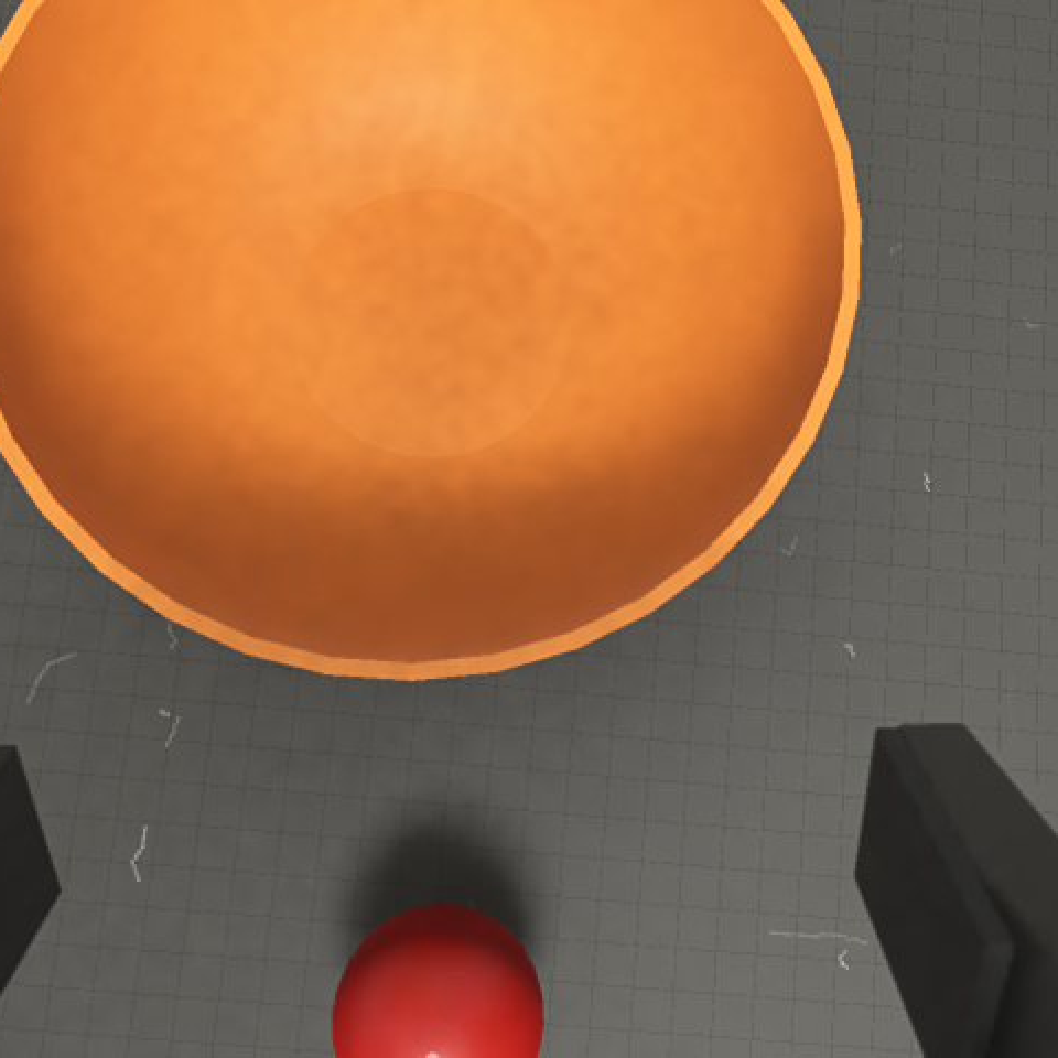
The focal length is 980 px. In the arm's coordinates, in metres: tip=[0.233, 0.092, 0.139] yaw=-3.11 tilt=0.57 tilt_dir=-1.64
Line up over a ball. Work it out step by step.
Ball: at (439, 990)
Going straight down, the gripper lands at: (475, 716)
Error right in the picture ≈ -0.007 m
Error up in the picture ≈ -0.048 m
Picture right, in the arm's axes = (cos(yaw), sin(yaw)) = (cos(-3.11), sin(-3.11)) = (-1.000, -0.032)
Picture up, in the arm's axes = (-sin(yaw), cos(yaw)) = (0.032, -1.000)
Move = error right · picture right + error up · picture up = -0.007 · (-1.000, -0.032) + (-0.048) · (0.032, -1.000) = (0.005, 0.048) m
Target = tip + move = (0.233, 0.092) + (0.005, 0.048) = (0.238, 0.140) m
Distance to move = √(0.005² + 0.048²) = 0.048 m
Lined up already (within 0.02 m)? 0.048 ≥ 0.02, so no
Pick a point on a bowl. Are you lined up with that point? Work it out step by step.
Bowl: at (402, 307)
Going straight down, the gripper lands at: (475, 716)
Error right in the picture ≈ -0.016 m
Error up in the picture ≈ 0.098 m
Picture right, in the arm's axes = (cos(yaw), sin(yaw)) = (cos(-3.11), sin(-3.11)) = (-1.000, -0.032)
Picture up, in the arm's axes = (-sin(yaw), cos(yaw)) = (0.032, -1.000)
Move = error right · picture right + error up · picture up = -0.016 · (-1.000, -0.032) + 0.098 · (0.032, -1.000) = (0.019, -0.097) m
Target = tip + move = (0.233, 0.092) + (0.019, -0.097) = (0.252, -0.005) m
Distance to move = √(0.019² + (-0.097)²) = 0.099 m
Lined up (within 0.02 m)? 0.099 ≥ 0.02, so no
